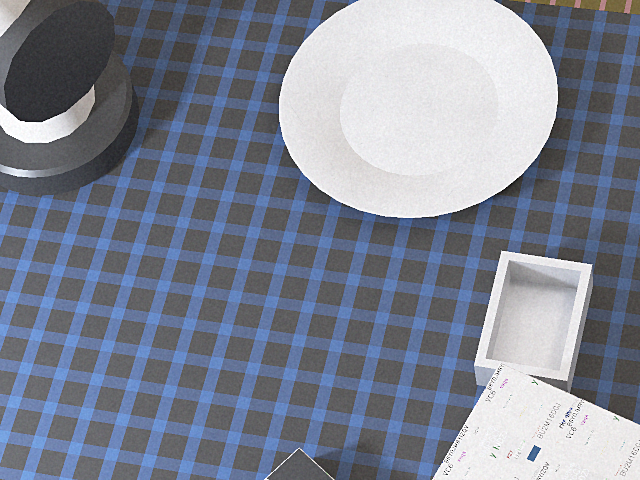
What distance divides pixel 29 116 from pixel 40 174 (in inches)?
3.23

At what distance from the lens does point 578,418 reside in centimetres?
144.5

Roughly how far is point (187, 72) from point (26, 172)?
0.540 feet

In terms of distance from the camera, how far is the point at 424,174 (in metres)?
1.633

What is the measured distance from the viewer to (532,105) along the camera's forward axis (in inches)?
64.65

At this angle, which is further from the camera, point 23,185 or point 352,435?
point 23,185

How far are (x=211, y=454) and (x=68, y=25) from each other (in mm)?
333

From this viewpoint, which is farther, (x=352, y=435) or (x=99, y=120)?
(x=99, y=120)

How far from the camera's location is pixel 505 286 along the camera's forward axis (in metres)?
1.557

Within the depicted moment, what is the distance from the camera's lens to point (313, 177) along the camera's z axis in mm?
1629

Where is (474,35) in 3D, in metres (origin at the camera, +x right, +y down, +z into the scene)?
(0.125, -0.165, 1.688)

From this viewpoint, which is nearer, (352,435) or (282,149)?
(352,435)

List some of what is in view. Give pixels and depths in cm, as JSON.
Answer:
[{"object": "plate", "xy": [418, 104], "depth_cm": 166.8}]

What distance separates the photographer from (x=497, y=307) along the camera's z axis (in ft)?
5.034

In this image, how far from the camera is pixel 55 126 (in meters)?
1.644

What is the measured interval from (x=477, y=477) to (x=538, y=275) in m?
0.196

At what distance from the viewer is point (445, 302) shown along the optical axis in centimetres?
157.8

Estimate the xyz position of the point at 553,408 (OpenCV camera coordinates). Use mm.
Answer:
(162, 117, 1451)
